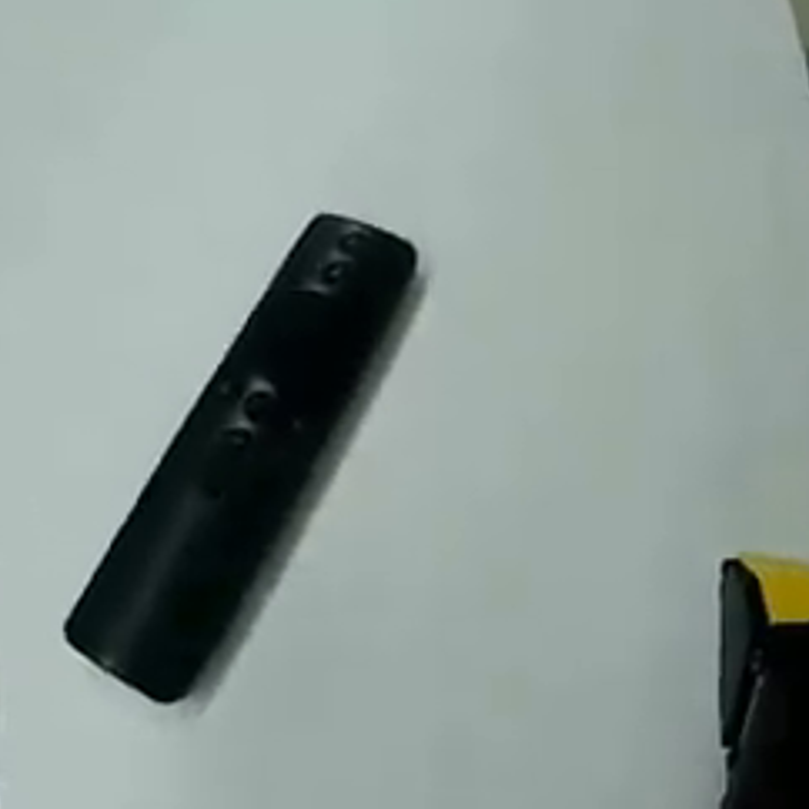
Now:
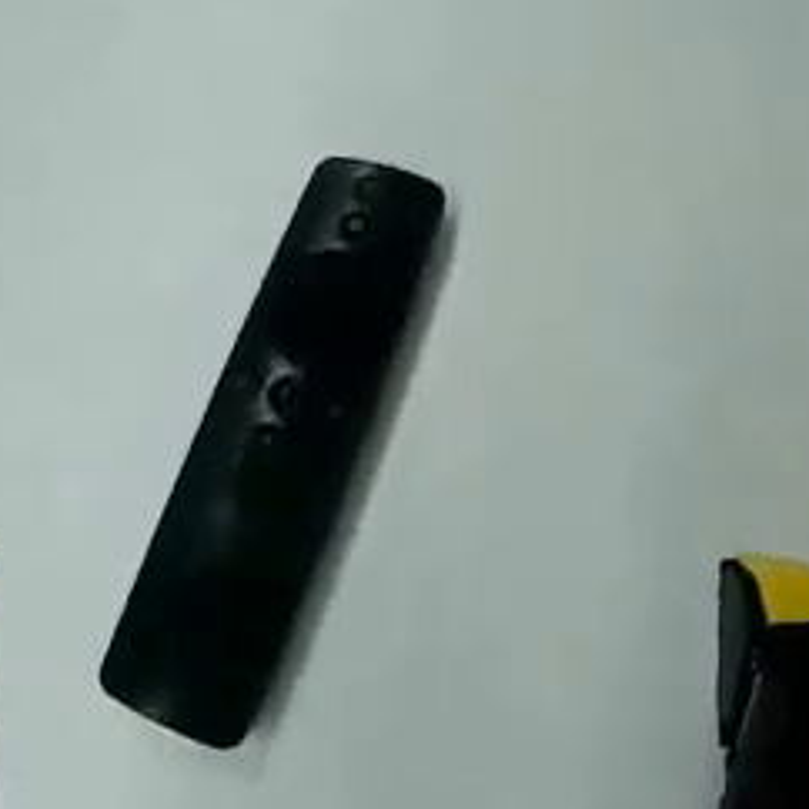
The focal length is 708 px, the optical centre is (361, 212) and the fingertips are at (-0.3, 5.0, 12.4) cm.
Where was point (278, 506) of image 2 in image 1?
[241, 498]
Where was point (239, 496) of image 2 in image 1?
[208, 487]
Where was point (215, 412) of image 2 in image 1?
[198, 414]
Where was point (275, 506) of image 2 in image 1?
[239, 498]
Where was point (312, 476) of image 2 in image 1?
[274, 476]
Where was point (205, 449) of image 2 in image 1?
[185, 444]
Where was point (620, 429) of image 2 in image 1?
[557, 465]
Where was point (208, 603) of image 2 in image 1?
[169, 575]
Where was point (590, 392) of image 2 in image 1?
[531, 433]
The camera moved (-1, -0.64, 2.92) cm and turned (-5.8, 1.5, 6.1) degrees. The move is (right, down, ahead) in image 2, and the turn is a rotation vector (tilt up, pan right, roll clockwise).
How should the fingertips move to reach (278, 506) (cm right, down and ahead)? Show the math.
In image 1: (241, 498)
Lens distortion: large, but it has little effect on this depth
Without the rotation = (241, 498) rotated by (5.8, -1.5, -6.1) degrees = (253, 430)
Shift in y = 430 - 506 = -76 px
Pixels from centre = 430 - 212 = 218 px
Depth = (focal length × move down - pixels from centre × move ahead) / shift = (708 × (-0.64) - 218 × 2.92) / (-76) = (-453.12 - 636.56) / (-76) = -1089.68 / (-76) = 14.3 cm
Right of the camera ≈ -1.8 cm
Down from the camera ≈ 6.4 cm
From the fingertips = (right, down, depth) - fingertips = (-1.8, 6.4, 14.3) - (-0.3, 5.0, 12.4) = (-1.5, 1.4, 1.9) cm
Would the fingertips close on that exact spot? no
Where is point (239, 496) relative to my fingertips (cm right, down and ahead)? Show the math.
In image 1: (208, 487)
Lens distortion: large, but it has little effect on this depth
Without the rotation = (208, 487) rotated by (5.8, -1.5, -6.1) degrees = (220, 424)
Shift in y = 424 - 496 = -72 px
Pixels from centre = 424 - 212 = 212 px
Depth = (focal length × move down - pixels from centre × move ahead) / shift = (708 × (-0.64) - 212 × 2.92) / (-72) = (-453.12 - 619.04) / (-72) = -1072.16 / (-72) = 14.9 cm
Right of the camera ≈ -2.8 cm
Down from the camera ≈ 6.4 cm
From the fingertips = (right, down, depth) - fingertips = (-2.8, 6.4, 14.9) - (-0.3, 5.0, 12.4) = (-2.5, 1.4, 2.5) cm
Would the fingertips close on that exact spot? no
